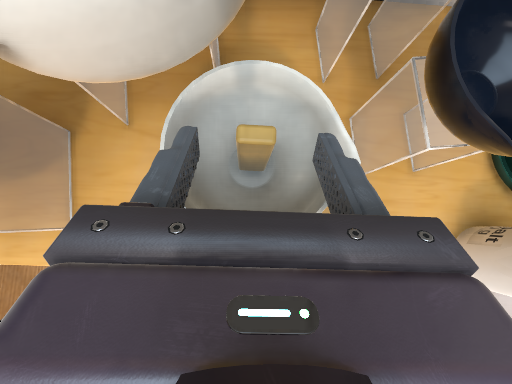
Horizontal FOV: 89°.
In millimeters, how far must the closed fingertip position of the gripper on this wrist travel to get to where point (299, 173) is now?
72

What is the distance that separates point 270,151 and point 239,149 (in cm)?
2.0

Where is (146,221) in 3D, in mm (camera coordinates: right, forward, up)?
(-31, 73, -8)

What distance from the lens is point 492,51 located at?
8.22 inches

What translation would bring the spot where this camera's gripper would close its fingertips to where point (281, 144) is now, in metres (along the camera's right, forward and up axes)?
(0.022, 0.070, 0.013)

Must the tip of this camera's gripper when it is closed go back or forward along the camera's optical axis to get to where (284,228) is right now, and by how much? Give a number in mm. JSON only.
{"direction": "back", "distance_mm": 87}

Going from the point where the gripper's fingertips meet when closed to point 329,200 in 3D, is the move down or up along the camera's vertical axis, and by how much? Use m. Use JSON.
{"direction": "down", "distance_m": 0.034}

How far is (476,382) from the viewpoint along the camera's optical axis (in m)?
0.05

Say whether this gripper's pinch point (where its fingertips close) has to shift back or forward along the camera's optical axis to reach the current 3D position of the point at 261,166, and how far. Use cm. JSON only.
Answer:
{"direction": "forward", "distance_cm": 5.1}

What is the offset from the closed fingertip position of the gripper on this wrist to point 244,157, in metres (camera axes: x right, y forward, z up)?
(-0.009, 0.023, -0.005)

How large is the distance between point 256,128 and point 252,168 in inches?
2.85

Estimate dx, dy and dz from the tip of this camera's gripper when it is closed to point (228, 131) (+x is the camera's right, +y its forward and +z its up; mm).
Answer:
(-25, 66, 23)

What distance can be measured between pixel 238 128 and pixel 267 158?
41 millimetres

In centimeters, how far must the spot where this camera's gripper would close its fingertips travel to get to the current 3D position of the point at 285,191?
7.2

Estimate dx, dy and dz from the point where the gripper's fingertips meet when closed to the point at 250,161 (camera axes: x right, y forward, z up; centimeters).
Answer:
(-0.5, 3.4, -0.7)

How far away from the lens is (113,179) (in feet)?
1.09

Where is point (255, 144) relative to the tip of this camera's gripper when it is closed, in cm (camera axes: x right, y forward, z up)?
(-0.1, -0.9, -0.2)

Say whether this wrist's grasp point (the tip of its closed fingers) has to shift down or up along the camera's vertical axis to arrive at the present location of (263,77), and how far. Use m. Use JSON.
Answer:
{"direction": "up", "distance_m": 0.058}

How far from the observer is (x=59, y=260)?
0.208 ft

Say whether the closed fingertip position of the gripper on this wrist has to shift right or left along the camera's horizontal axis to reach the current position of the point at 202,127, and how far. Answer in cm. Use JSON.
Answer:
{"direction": "left", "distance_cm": 4.5}
